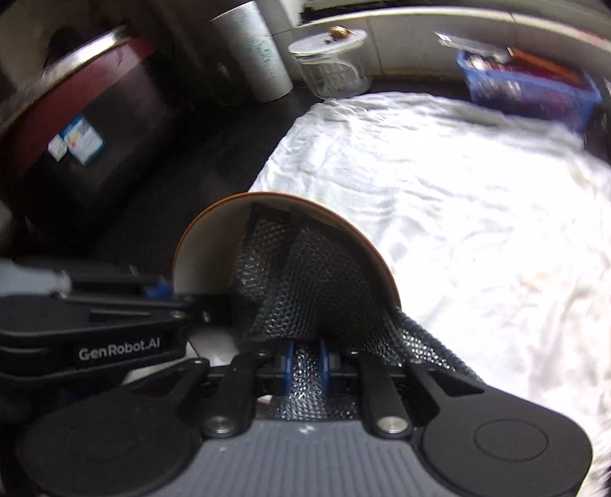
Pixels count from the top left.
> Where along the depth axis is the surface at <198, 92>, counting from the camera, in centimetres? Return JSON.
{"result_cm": 48.5}
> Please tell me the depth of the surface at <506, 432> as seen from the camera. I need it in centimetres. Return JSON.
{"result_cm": 4.3}
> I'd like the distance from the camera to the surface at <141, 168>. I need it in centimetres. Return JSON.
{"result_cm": 41.1}
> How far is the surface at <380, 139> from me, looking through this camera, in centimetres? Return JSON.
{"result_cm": 29.8}
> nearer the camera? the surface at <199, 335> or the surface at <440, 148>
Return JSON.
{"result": "surface at <199, 335>"}
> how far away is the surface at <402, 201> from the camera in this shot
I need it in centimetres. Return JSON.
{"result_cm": 23.7}
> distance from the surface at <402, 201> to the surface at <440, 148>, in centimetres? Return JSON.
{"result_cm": 8.6}
